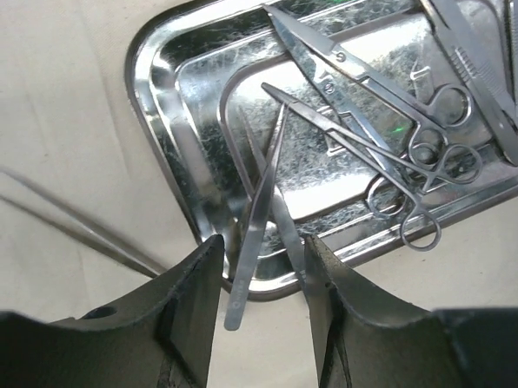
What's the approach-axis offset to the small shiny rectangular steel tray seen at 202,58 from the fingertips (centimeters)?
7.9
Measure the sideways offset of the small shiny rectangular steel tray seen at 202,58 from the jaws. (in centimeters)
3.2 to the left
